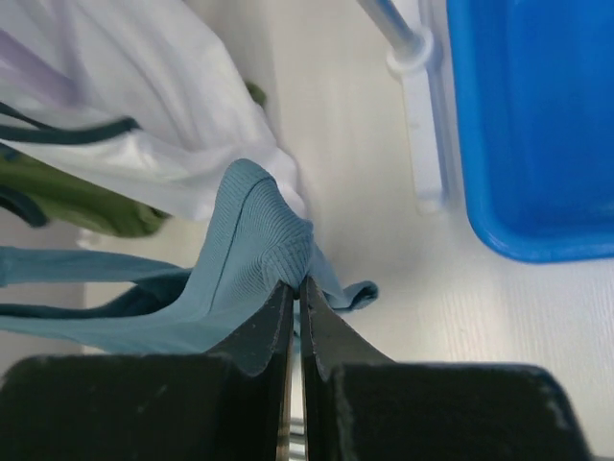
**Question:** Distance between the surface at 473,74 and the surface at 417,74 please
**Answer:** 145 mm.

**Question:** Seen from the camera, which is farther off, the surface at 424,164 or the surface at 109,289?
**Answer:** The surface at 109,289.

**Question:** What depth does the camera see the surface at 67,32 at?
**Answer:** 378 mm.

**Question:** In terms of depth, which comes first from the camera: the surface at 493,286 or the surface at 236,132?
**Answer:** The surface at 493,286.

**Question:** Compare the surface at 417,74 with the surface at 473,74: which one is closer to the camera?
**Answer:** The surface at 473,74.

